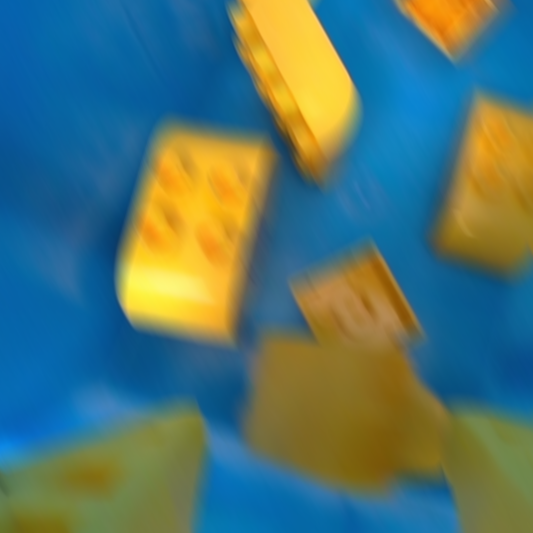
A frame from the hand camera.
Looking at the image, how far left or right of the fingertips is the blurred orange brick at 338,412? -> right: 0.3 centimeters
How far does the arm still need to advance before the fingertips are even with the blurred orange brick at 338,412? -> 0.5 centimeters
